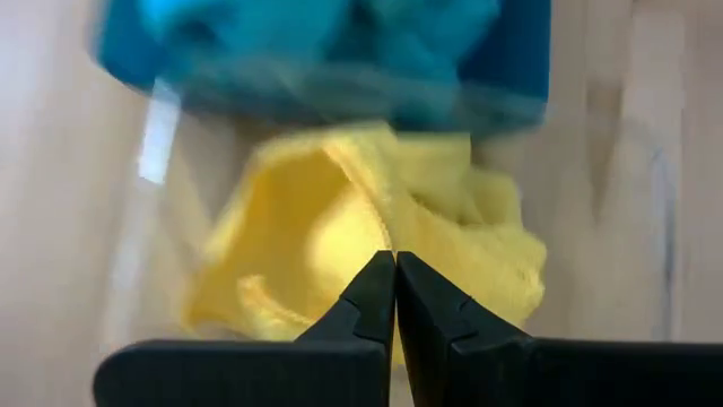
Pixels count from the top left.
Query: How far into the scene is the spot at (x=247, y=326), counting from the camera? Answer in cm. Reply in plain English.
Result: The spot at (x=247, y=326) appears at a camera distance of 20.7 cm.
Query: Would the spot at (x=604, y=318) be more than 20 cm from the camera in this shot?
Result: yes
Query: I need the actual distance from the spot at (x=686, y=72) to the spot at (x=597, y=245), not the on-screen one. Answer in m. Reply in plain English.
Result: As the crow flies, the spot at (x=686, y=72) to the spot at (x=597, y=245) is 0.174 m.
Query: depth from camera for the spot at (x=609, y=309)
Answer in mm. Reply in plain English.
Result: The camera is separated from the spot at (x=609, y=309) by 281 mm.
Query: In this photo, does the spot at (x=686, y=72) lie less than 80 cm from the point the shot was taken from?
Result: yes
